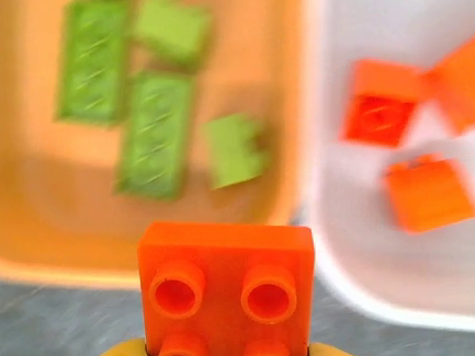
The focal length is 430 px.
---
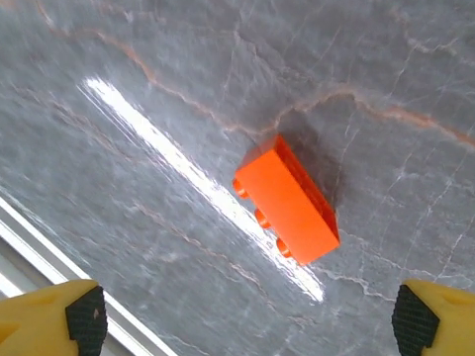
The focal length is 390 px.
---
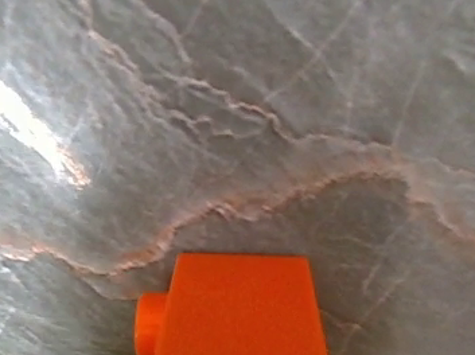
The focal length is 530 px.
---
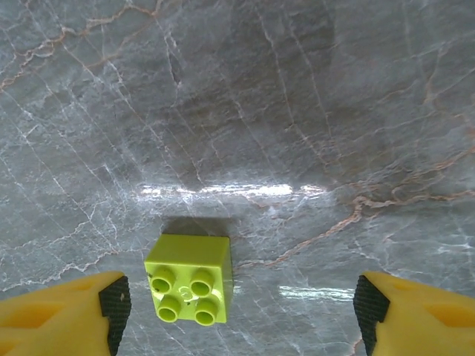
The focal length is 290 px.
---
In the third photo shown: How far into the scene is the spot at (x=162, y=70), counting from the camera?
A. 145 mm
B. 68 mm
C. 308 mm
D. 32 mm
B.
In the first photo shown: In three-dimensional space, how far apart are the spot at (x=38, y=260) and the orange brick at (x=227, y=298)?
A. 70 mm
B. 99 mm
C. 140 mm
C.
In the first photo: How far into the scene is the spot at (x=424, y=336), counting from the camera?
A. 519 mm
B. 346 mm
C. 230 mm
C.
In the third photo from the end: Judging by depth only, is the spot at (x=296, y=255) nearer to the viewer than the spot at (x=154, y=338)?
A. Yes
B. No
A.
